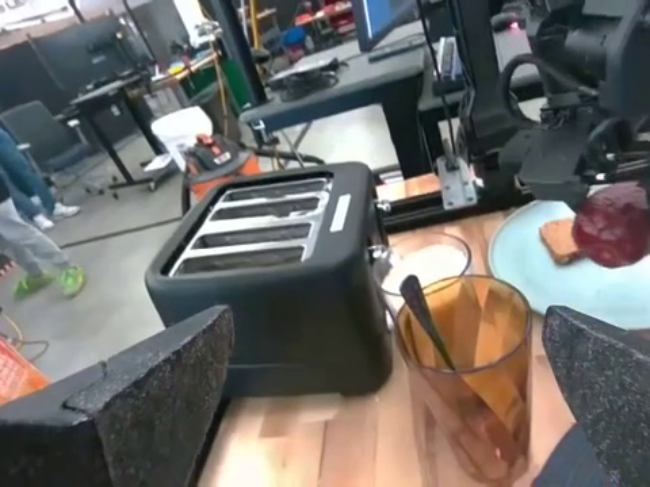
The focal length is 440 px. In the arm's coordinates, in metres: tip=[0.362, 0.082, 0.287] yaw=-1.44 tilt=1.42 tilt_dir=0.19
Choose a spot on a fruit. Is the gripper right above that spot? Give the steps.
Fruit: pixel (615, 229)
Going straight down, the gripper lands: below the picture
Error right in the picture ≈ 0.174 m
Error up in the picture ≈ 0.255 m
Picture right, in the arm's axes = (cos(yaw), sin(yaw)) = (cos(-1.44), sin(-1.44)) = (0.130, -0.991)
Picture up, in the arm's axes = (-sin(yaw), cos(yaw)) = (0.991, 0.130)
Move = error right · picture right + error up · picture up = 0.174 · (0.130, -0.991) + 0.255 · (0.991, 0.130) = (0.275, -0.139) m
Target = tip + move = (0.362, 0.082) + (0.275, -0.139) = (0.637, -0.057) m
Distance to move = √(0.275² + (-0.139)²) = 0.308 m
Lined up (within 0.02 m)? 0.308 ≥ 0.02, so no
